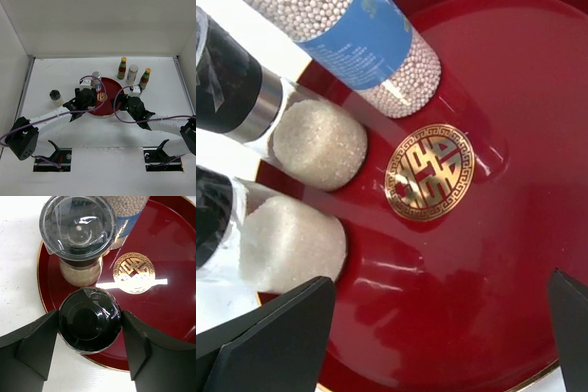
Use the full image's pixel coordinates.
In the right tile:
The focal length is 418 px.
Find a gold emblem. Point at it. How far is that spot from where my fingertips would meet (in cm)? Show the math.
Where the fingertips would meet: pixel (439, 283), depth ≈ 14.9 cm
Gold emblem: pixel (429, 171), depth ≈ 28.1 cm
Forward = object depth - fingertip depth = 28.1 - 14.9 = 13.2 cm
Right of the fingertips ≈ -1.2 cm
Down from the fingertips ≈ -5.8 cm
Straight-line distance = √(forward² + right² + down²) = √(13.2² + (-1.2)² + (-5.8)²) = 14.5 cm
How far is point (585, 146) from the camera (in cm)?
23.3
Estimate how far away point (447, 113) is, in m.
0.29
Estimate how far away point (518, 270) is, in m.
0.23
